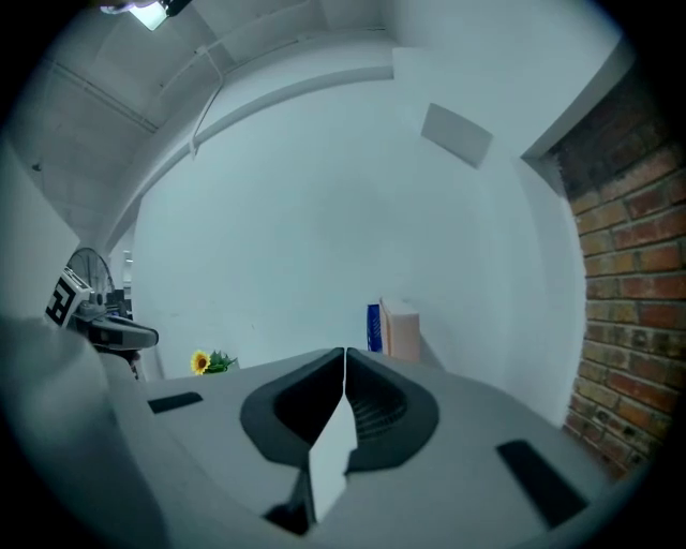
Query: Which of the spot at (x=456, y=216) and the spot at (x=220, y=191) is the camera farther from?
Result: The spot at (x=220, y=191) is further away.
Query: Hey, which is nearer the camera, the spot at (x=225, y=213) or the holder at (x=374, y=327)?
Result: That would be the holder at (x=374, y=327).
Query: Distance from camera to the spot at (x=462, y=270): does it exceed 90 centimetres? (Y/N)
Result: N
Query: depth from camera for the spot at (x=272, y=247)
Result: It's 51.5 centimetres away.
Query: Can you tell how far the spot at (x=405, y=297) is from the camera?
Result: Depth: 42.9 centimetres.
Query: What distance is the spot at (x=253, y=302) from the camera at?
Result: I'd estimate 51.1 centimetres.
